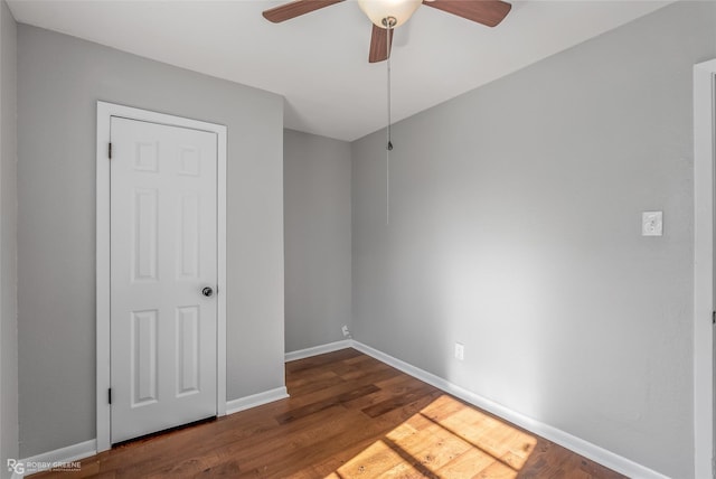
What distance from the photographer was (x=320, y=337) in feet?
12.3

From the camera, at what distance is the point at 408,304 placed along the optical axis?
10.4ft

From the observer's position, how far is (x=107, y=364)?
6.59 feet

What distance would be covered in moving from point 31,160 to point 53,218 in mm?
335

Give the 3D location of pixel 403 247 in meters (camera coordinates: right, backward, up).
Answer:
(0.45, -3.23, -0.08)

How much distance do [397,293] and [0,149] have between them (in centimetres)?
291

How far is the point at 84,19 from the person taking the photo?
1.79 m

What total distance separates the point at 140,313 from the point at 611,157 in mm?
3027

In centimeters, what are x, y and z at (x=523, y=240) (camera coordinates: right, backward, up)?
(115, -226, 0)

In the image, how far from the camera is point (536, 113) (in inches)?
86.2

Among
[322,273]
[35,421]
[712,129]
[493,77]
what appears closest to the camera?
[712,129]

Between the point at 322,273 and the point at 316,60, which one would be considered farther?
the point at 322,273

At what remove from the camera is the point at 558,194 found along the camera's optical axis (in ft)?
6.81

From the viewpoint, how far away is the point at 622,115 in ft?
5.90

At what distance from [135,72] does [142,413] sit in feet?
7.29

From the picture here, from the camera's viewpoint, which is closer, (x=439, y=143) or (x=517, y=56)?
(x=517, y=56)

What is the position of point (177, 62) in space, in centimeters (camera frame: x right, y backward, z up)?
(-123, -221, 120)

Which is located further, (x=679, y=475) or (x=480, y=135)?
(x=480, y=135)

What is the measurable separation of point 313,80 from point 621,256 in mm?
2309

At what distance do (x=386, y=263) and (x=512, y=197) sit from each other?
4.86ft

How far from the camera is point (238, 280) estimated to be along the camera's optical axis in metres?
2.50

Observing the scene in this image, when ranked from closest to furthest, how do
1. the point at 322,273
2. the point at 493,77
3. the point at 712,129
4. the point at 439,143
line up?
the point at 712,129
the point at 493,77
the point at 439,143
the point at 322,273

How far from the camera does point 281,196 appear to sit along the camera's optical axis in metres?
2.71
